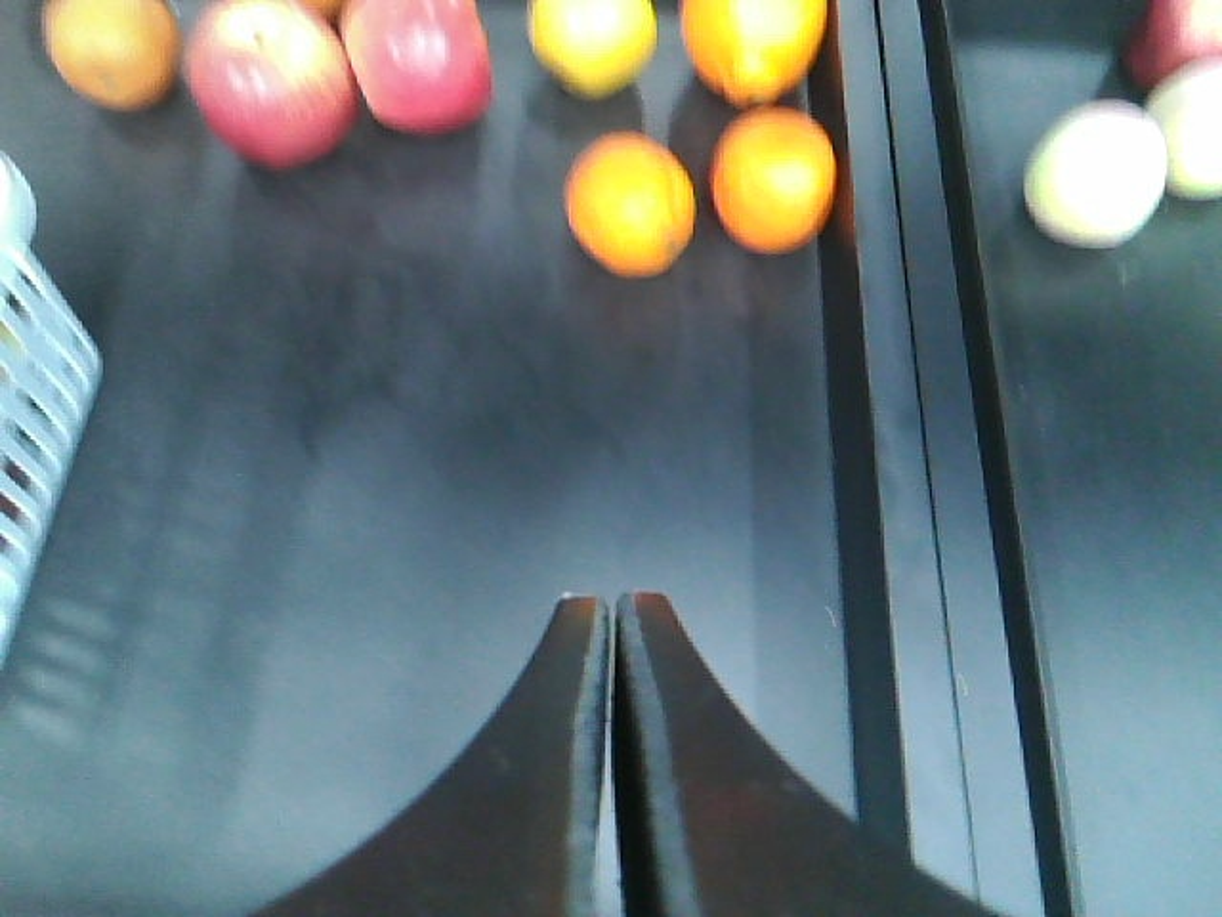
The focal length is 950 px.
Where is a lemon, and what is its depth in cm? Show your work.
Location: (596, 46)
Edge pixels: (533, 49), (653, 49)
Apparent span = 653 - 533 = 120 px
Actual span: about 7.7 cm
Depth = focal length * actual span / apparent span = 950 * 7.7 / 120 = 61.0 cm
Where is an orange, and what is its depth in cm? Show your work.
Location: (631, 195)
Edge pixels: (580, 154), (679, 252)
Apparent span = sqrt((679 - 580)^2 + (252 - 154)^2) = 139 px
Actual span: about 8.1 cm
Depth = focal length * actual span / apparent span = 950 * 8.1 / 139 = 55.4 cm
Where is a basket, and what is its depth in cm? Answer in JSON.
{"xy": [48, 354], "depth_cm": 47.7}
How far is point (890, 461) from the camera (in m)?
0.468
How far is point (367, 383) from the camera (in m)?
0.543
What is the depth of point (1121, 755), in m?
0.461
